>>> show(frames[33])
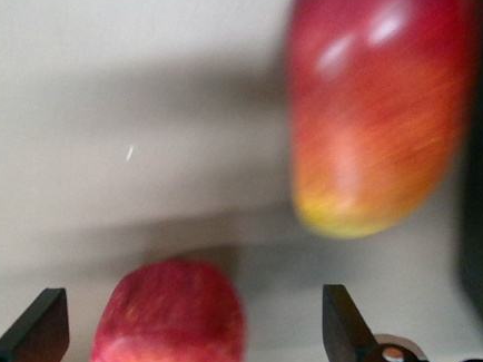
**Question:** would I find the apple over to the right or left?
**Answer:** Left

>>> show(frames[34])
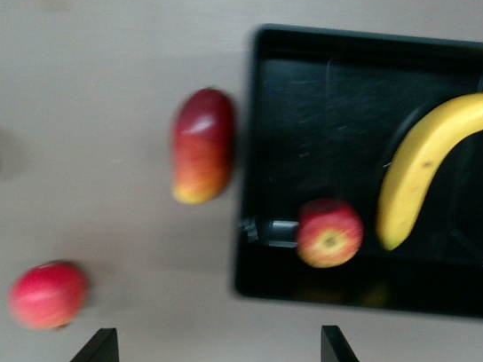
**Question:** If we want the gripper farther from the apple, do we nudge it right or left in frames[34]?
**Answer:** Left

